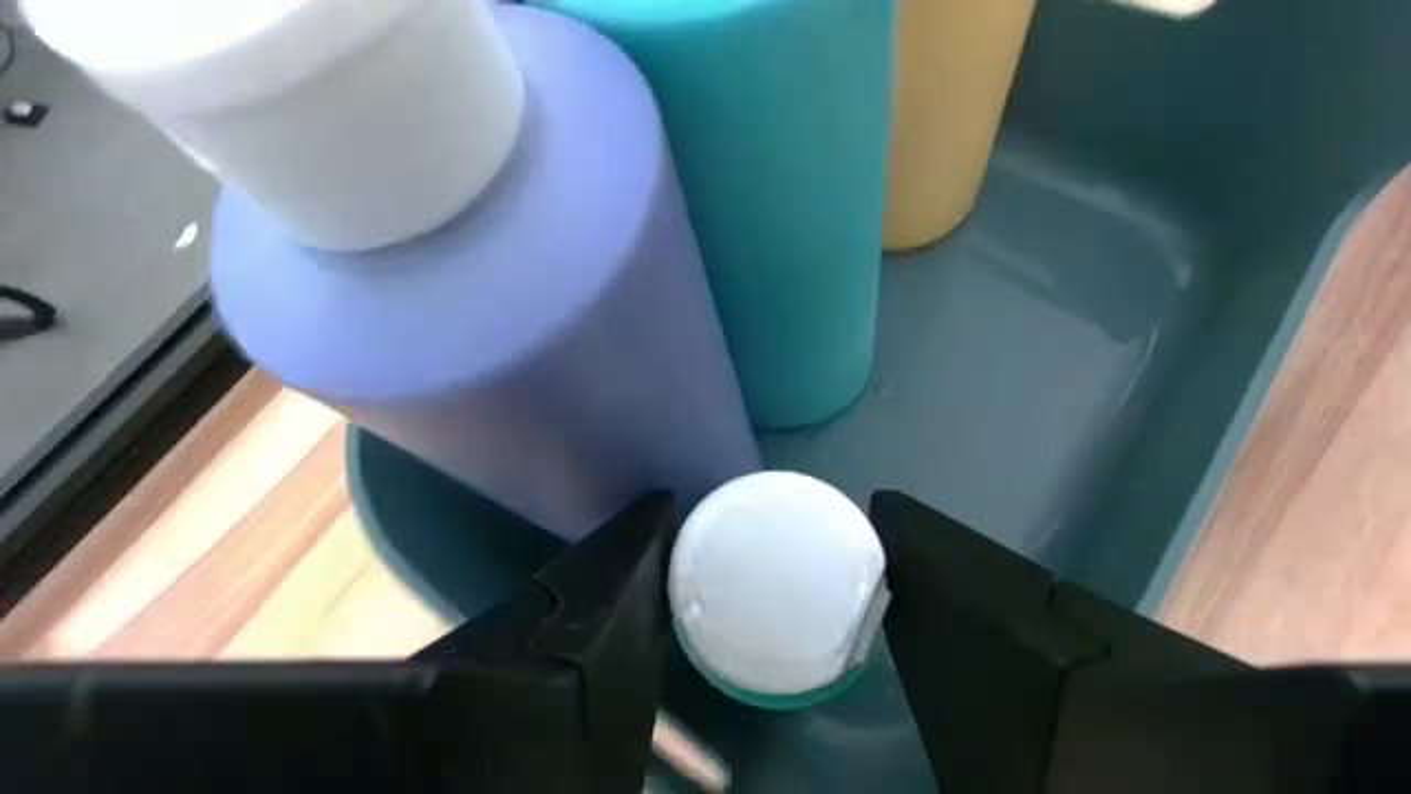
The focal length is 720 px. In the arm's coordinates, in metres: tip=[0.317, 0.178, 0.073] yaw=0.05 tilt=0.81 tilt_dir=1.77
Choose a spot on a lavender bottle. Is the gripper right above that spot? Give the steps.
Lavender bottle: pixel (475, 309)
Where the gripper would land: (777, 527)
Error right in the picture ≈ -0.022 m
Error up in the picture ≈ 0.004 m
Picture right, in the arm's axes = (cos(yaw), sin(yaw)) = (cos(0.05), sin(0.05)) = (0.999, 0.050)
Picture up, in the arm's axes = (-sin(yaw), cos(yaw)) = (-0.050, 0.999)
Move = error right × picture right + error up × picture up = -0.022 × (0.999, 0.050) + 0.004 × (-0.050, 0.999) = (-0.022, 0.003) m
Goal = tip + move = (0.317, 0.178) + (-0.022, 0.003) = (0.295, 0.181) m
Distance to move = √((-0.022)² + 0.003²) = 0.022 m
Lined up (within 0.02 m)? 0.022 ≥ 0.02, so no
